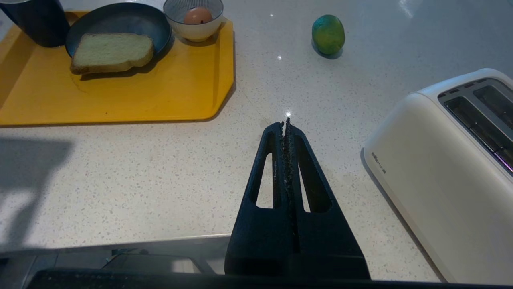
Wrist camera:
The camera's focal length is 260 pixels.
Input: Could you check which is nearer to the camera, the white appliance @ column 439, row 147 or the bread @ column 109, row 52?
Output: The white appliance is in front.
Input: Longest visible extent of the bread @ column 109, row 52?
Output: It comes to about 5.2 inches.
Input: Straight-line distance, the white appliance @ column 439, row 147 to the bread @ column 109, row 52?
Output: Roughly 20.8 inches.
